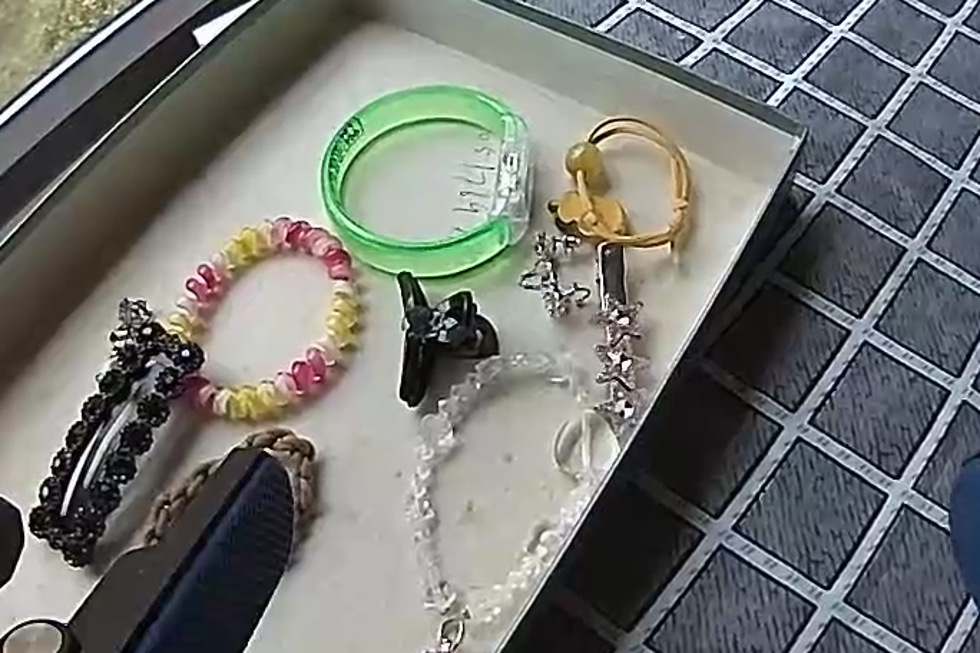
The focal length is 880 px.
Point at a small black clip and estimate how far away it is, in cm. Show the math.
Location: (444, 327)
Endpoints: (402, 340), (497, 338)
Size in pixels = √((497 - 402)² + (340 - 338)²) = 95 px
Actual size ≈ 2.9 cm
Depth = focal length × actual size / size in pixels = 880 × 2.9 / 95 = 26.9 cm
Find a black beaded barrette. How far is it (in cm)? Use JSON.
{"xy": [151, 358], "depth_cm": 24.4}
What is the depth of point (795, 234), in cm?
30.6
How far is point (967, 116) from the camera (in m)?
0.346
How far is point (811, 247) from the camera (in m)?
0.302
